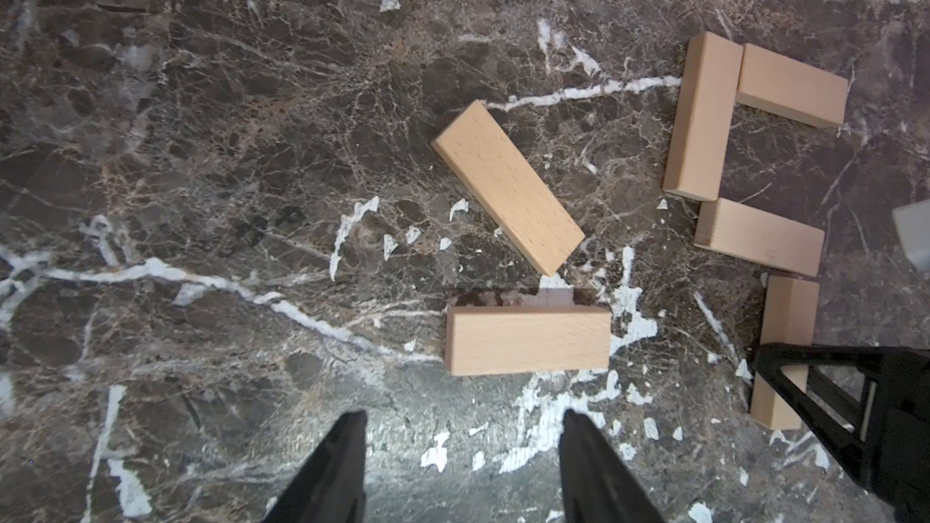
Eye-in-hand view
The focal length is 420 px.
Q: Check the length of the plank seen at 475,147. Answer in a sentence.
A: The longest side of the plank seen at 475,147 is approximately 89 mm.
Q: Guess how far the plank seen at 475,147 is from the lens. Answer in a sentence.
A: From the look of it, the plank seen at 475,147 is 207 mm from the camera.
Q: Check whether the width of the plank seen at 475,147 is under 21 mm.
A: no
